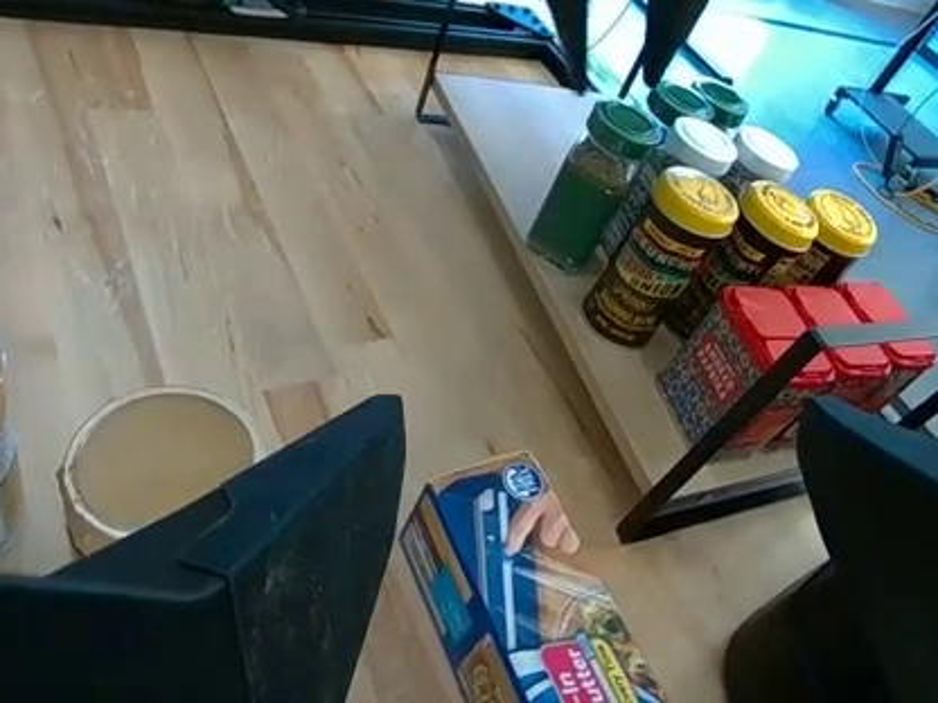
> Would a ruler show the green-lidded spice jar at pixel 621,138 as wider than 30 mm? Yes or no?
yes
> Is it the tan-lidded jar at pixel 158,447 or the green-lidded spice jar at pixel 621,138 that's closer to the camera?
the tan-lidded jar
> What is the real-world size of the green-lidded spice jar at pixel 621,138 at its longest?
113 mm
